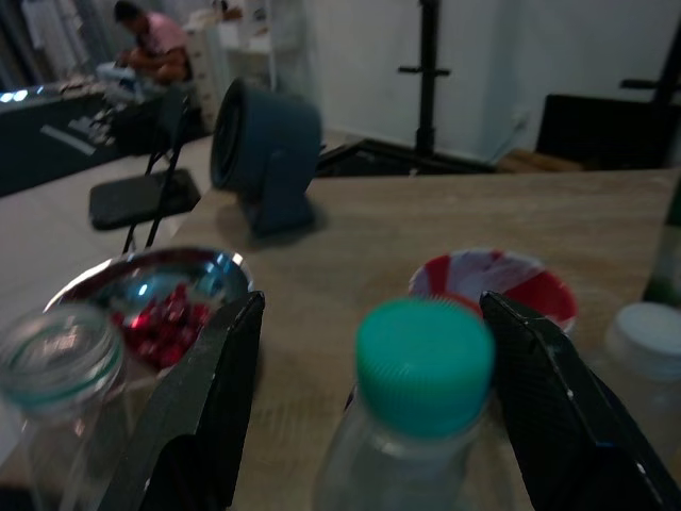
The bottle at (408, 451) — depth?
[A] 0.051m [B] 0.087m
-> [B]
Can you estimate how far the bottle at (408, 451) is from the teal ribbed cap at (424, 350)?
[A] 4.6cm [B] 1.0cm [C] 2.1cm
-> [C]
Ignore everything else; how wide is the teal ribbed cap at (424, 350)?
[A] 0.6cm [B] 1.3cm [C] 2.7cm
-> [C]
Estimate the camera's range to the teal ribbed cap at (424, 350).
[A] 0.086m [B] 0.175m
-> [A]
